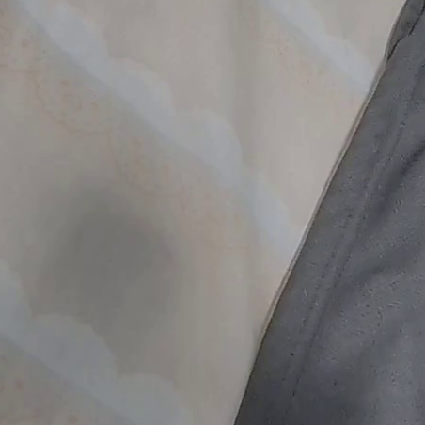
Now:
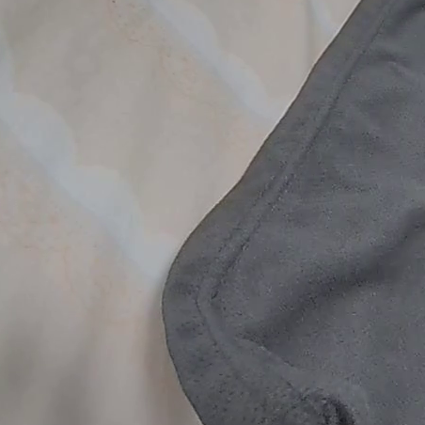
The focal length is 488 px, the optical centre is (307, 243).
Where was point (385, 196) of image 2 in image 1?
out of view
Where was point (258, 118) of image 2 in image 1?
out of view
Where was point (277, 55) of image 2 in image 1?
[205, 347]
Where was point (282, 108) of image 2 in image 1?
out of view
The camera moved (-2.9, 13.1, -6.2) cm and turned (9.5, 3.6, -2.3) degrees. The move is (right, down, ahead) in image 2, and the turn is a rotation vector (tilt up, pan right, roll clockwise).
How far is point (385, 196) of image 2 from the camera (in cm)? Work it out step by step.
Same point in image 1: out of view, so can't triangulate
Estimated depth ≈ 19.9 cm
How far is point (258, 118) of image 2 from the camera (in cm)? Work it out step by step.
Same point in image 1: out of view, so can't triangulate
Estimated depth ≈ 18.1 cm
